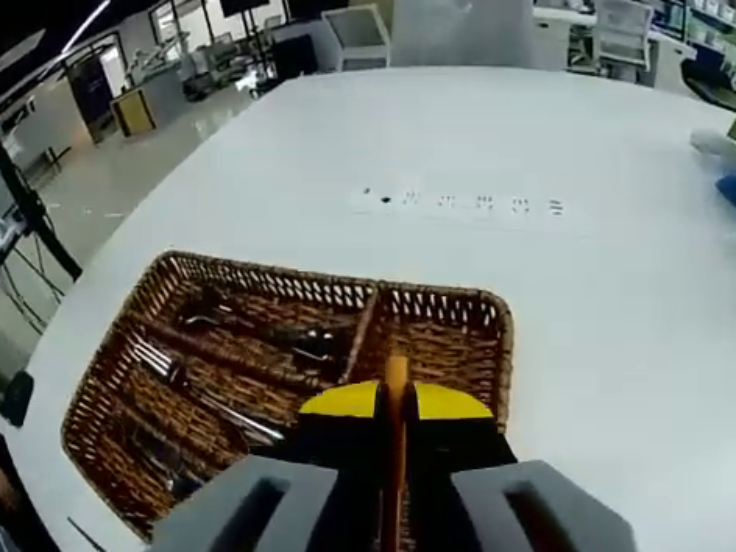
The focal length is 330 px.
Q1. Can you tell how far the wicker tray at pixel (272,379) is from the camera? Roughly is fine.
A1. 24 cm

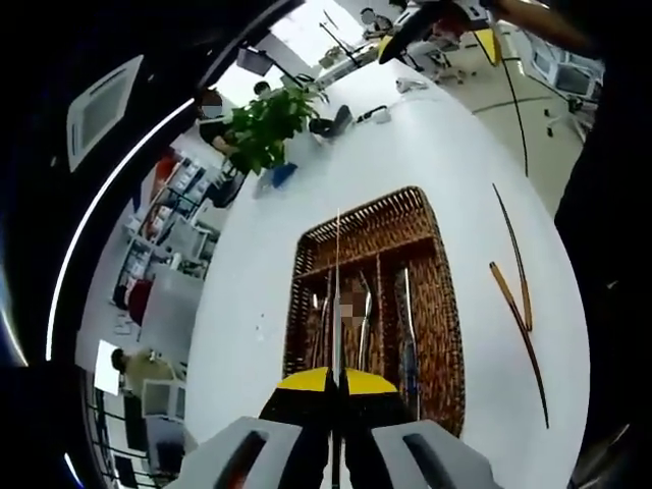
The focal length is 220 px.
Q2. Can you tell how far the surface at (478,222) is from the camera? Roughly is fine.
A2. 27 cm

